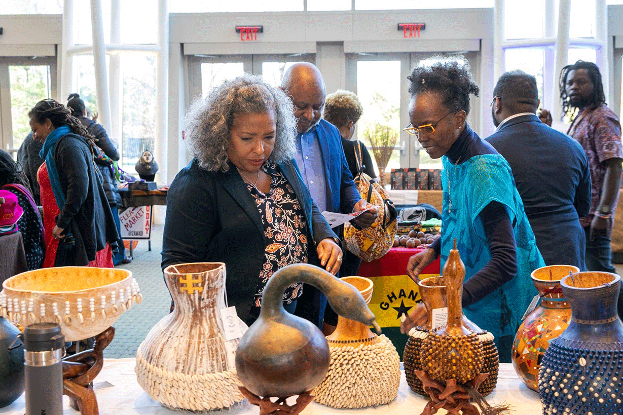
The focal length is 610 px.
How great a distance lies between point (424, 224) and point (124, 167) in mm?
7518

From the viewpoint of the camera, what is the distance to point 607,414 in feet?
3.58

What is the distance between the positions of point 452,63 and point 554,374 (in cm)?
98

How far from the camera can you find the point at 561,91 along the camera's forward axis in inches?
141

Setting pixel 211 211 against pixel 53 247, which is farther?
pixel 53 247

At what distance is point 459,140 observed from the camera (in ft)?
5.81

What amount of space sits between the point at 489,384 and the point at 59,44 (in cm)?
992

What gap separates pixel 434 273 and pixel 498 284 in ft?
5.84

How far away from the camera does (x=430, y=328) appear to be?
4.45ft

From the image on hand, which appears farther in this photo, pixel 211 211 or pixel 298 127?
pixel 298 127

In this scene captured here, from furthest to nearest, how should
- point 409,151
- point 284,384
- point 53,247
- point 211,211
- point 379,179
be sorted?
1. point 409,151
2. point 379,179
3. point 53,247
4. point 211,211
5. point 284,384

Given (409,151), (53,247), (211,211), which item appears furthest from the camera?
(409,151)

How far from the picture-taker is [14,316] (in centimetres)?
118

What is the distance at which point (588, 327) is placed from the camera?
1.14 m

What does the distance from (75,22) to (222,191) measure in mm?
9148

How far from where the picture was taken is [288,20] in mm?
9625

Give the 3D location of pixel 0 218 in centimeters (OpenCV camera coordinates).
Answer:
(-201, 7, 387)

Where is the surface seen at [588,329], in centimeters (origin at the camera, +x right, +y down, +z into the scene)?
(51, 22, 114)

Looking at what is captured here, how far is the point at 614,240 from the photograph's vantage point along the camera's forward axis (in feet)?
21.9

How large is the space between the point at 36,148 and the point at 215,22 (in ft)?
17.5

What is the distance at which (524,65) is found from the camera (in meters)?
9.32

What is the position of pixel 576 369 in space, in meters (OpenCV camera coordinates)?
(0.47, 0.29, 1.11)

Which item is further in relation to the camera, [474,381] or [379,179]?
[379,179]
